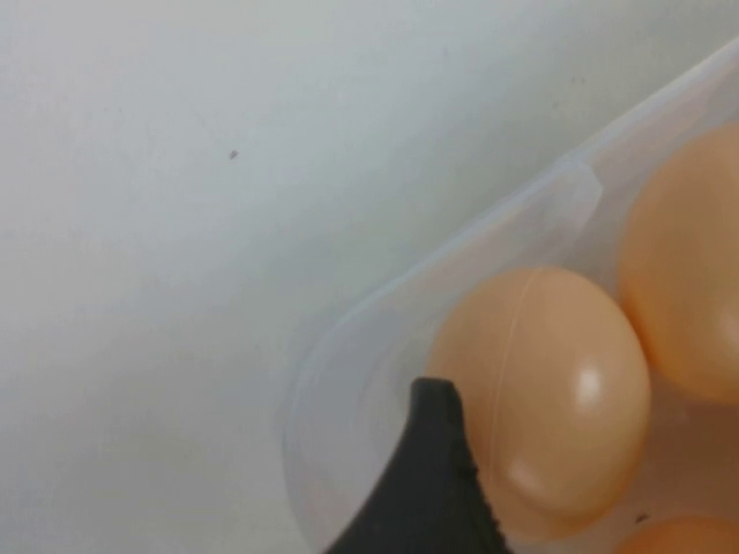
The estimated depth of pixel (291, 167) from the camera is 0.20 meters.
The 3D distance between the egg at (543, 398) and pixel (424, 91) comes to 0.10 meters.
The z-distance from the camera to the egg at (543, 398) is 0.13 meters.
